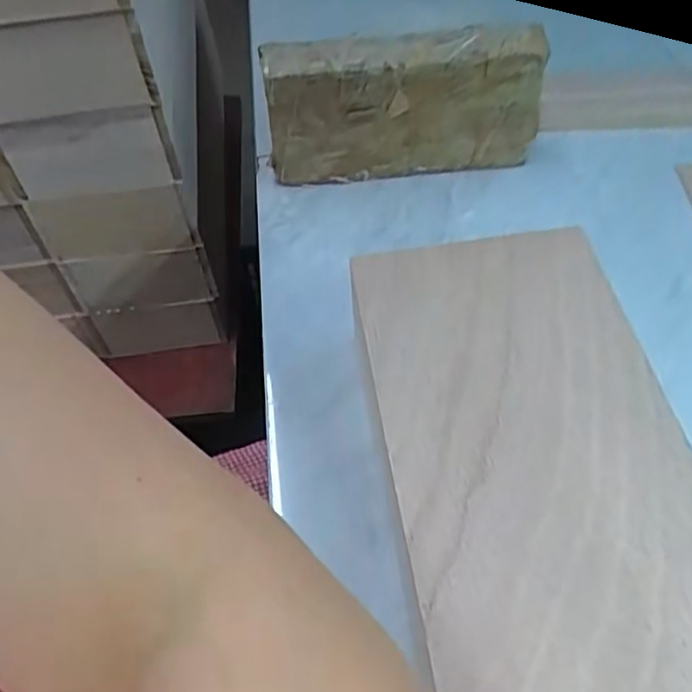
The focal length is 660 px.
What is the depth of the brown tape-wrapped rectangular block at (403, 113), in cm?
51.8
